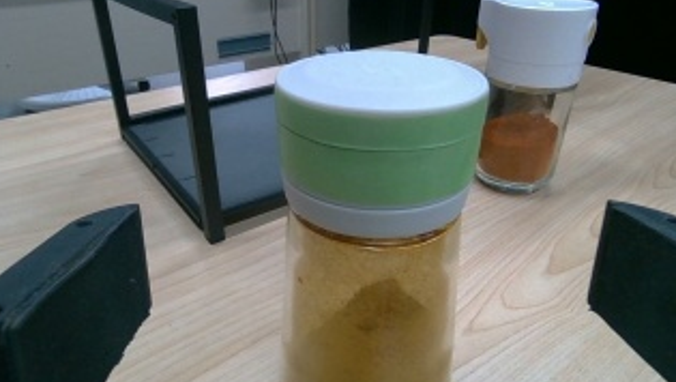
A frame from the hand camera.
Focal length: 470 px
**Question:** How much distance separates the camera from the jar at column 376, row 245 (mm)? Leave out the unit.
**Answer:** 137

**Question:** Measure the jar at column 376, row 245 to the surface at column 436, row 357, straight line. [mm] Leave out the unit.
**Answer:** 58

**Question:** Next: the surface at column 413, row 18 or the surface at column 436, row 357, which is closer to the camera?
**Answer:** surface at column 436, row 357

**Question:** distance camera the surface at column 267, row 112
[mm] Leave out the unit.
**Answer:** 488

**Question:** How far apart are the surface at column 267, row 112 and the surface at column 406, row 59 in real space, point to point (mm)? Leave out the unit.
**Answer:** 349

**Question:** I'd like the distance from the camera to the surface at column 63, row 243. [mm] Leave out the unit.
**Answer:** 73

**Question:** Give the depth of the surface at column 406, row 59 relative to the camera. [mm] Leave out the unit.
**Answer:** 155

